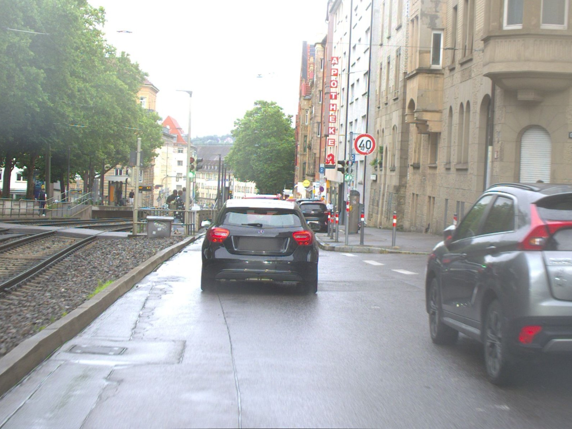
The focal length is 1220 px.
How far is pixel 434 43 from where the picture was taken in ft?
142

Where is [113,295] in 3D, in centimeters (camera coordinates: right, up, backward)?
(-219, -102, -1551)

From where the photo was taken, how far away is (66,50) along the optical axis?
7576 cm

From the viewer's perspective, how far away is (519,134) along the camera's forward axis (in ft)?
106

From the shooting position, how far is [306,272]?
17.6 m

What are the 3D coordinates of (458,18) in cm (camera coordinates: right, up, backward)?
(604, 682, -4306)

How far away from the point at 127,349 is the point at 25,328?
1.77 meters

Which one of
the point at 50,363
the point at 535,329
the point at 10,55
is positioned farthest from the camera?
the point at 10,55

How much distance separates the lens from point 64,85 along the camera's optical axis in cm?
7675

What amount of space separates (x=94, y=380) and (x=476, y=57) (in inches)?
1229

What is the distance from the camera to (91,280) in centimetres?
1963

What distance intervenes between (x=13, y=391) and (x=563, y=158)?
80.0 ft

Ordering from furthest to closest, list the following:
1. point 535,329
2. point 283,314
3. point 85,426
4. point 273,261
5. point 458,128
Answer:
point 458,128 → point 273,261 → point 283,314 → point 535,329 → point 85,426

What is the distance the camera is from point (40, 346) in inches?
404

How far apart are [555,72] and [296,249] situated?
14888 millimetres

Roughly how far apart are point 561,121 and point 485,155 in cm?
524

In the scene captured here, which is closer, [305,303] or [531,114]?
[305,303]

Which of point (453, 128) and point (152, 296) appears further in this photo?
point (453, 128)

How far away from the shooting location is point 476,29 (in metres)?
39.4

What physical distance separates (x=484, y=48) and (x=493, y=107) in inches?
95.7

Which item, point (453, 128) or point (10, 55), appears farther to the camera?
point (10, 55)

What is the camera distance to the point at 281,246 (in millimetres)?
17637

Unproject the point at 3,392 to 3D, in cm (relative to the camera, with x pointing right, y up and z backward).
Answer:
(-197, -124, -854)
